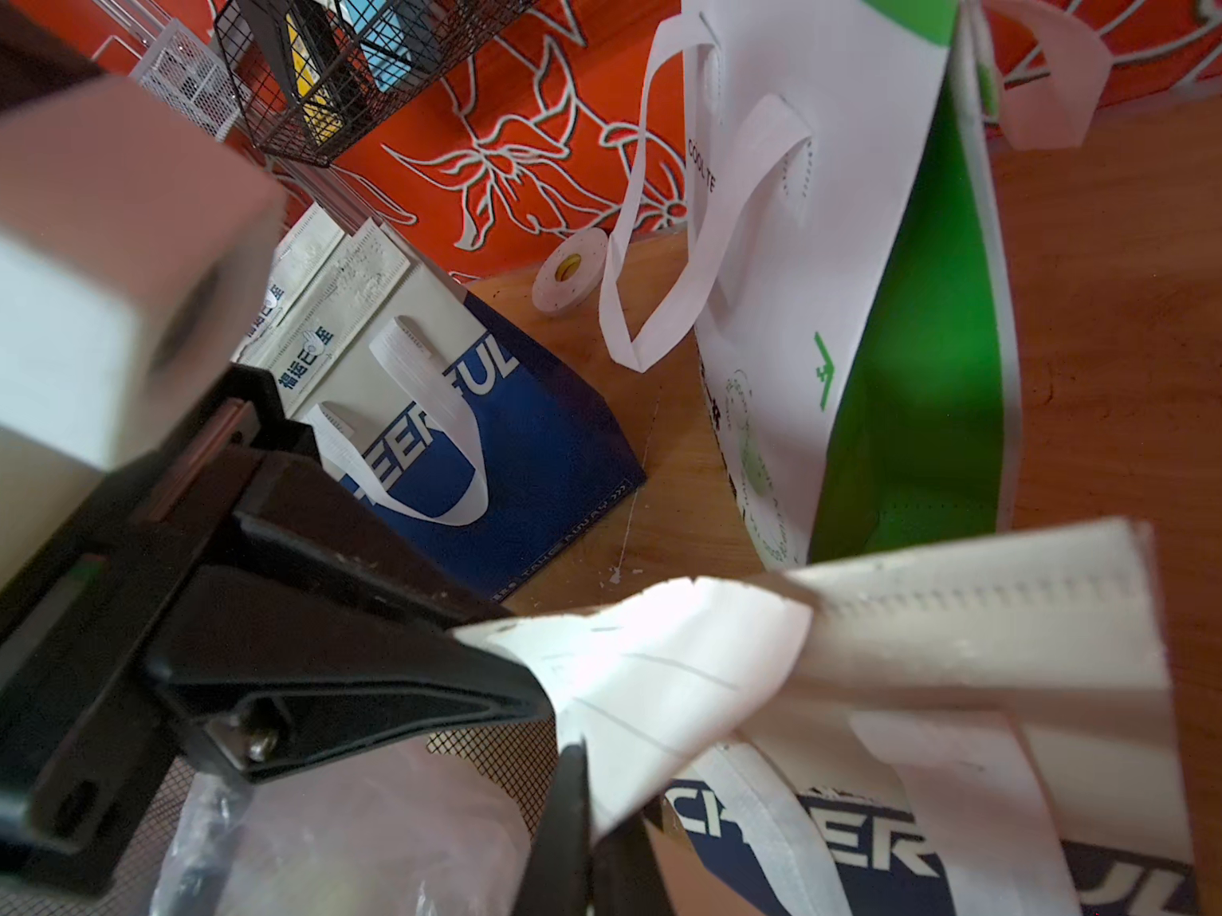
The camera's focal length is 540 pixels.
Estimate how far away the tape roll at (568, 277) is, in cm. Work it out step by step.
Physical span ≈ 12.0 cm
Opposite edges: (539, 310), (606, 234)
Apparent span = √((606 − 539)² + (310 − 234)²) = 101 px
Distance = focal length × physical span / apparent span = 540 × 12.0 / 101 = 64.2 cm
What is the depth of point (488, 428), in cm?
38.7
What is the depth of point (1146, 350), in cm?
28.5
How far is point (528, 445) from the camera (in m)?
0.399
